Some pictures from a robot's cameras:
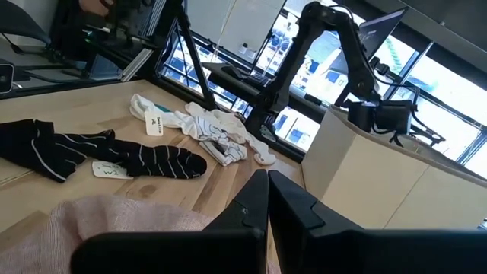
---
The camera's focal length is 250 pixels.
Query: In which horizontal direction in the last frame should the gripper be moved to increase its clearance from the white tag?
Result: Right
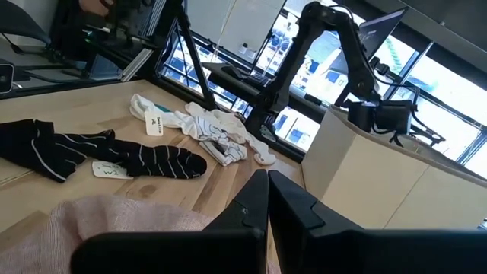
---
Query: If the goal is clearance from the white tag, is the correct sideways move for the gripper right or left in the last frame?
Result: Right
